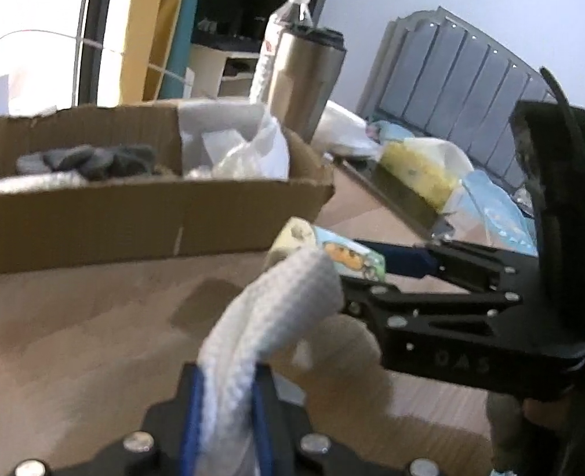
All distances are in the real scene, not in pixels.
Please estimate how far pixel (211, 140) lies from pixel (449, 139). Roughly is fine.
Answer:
88 in
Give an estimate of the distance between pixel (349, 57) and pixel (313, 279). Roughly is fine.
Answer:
87 in
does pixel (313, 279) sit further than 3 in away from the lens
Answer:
Yep
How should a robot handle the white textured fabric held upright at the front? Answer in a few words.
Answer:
Pinch it firmly; it's soft.
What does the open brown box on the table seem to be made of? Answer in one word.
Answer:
Cardboard
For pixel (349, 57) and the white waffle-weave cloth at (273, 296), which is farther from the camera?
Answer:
Pixel (349, 57)
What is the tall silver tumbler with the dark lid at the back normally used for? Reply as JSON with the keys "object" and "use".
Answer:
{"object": "tumbler", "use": "holding drinks"}
